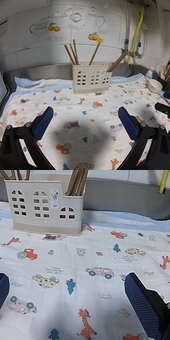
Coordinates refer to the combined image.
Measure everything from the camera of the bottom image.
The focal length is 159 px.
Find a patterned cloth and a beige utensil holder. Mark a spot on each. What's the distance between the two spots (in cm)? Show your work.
Patterned cloth: at (66, 262), depth: about 32.4 cm
Beige utensil holder: at (44, 205), depth: about 36.7 cm
Gap in the image plane: about 13.7 cm
Depth gap = 36.7 - 32.4 = 4.3 cm
Straight-line distance = sqrt(gap in the image plane^2 + depth gap^2) = sqrt(13.7^2 + 4.3^2) = 14.4 cm
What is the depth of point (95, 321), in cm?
21.5
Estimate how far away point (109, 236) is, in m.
0.405
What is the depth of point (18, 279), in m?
0.286
